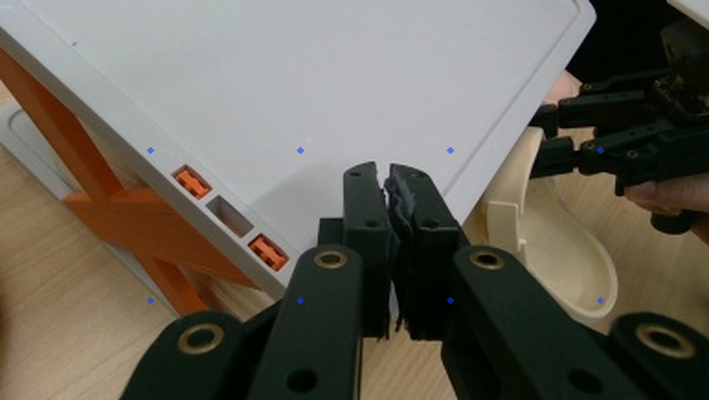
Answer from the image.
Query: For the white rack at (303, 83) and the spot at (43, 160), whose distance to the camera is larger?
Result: spot at (43, 160)
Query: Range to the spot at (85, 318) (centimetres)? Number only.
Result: 22.4
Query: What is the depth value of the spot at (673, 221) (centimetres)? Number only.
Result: 28.4
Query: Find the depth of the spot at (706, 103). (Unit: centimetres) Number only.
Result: 22.7
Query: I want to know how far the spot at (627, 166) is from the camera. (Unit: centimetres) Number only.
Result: 22.5
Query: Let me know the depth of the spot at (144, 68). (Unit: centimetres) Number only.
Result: 11.4
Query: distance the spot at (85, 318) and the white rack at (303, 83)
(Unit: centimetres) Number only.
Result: 19.7
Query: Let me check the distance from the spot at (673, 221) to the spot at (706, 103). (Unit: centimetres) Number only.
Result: 9.3
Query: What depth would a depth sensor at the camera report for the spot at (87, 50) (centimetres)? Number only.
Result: 11.1
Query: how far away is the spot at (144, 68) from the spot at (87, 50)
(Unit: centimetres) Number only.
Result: 1.6
